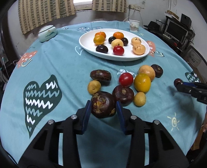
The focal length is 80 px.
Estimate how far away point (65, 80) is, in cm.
17.5
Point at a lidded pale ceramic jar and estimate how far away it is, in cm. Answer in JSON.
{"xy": [47, 33], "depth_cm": 32.3}
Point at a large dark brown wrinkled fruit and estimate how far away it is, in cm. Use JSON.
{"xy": [103, 108], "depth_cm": 11.9}
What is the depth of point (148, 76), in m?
0.163
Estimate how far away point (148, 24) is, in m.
0.881
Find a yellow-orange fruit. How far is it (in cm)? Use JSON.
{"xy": [142, 82], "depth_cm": 14.2}
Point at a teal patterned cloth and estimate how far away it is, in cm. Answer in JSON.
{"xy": [58, 62], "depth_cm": 21.6}
